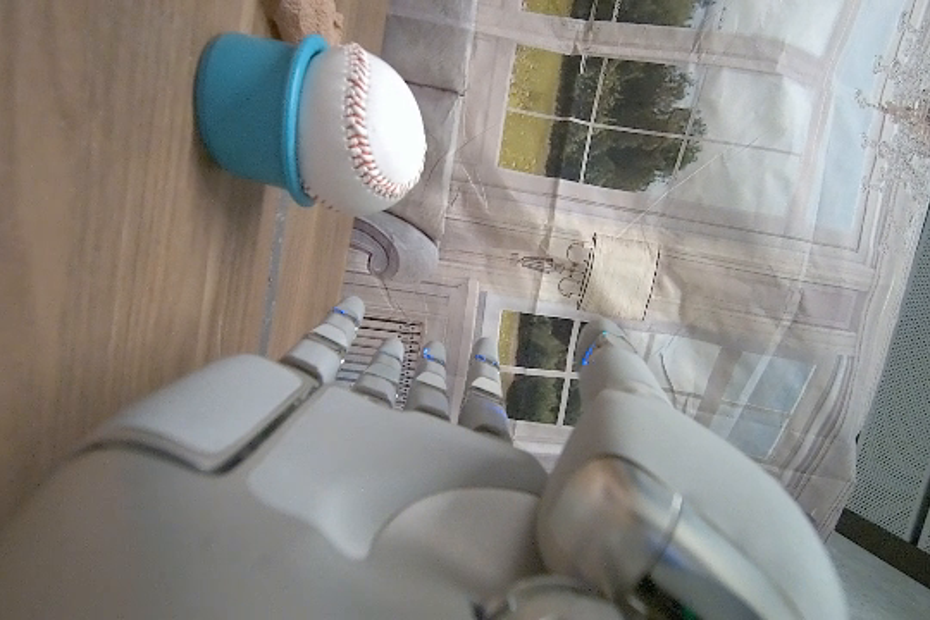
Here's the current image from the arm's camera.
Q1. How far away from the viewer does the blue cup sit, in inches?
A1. ~6.5 in

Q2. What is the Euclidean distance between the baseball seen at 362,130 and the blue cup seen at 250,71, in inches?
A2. ~2.1 in

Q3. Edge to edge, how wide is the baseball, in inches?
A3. ~2.3 in

